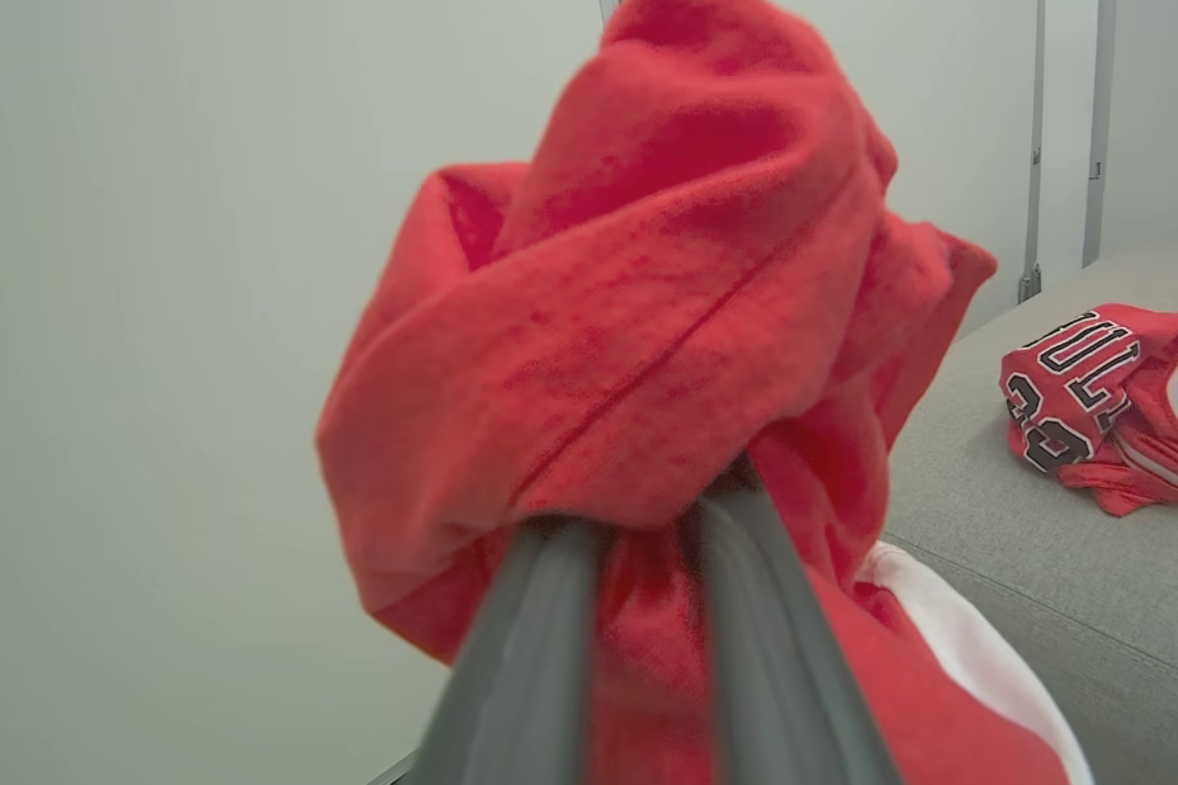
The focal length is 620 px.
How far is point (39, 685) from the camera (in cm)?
45.9
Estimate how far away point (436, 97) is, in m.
0.577
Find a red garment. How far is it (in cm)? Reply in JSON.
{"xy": [667, 303], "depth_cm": 7.1}
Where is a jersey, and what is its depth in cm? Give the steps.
Location: (1135, 386)
Endpoints: (1127, 513), (1138, 308)
Size in pixels = √((1138 − 1127)² + (513 − 308)²) = 205 px
Real size ≈ 15.3 cm
Depth = focal length × real size ÷ size in pixels = 620 × 15.3 ÷ 205 = 46.3 cm
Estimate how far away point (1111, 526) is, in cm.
43.8
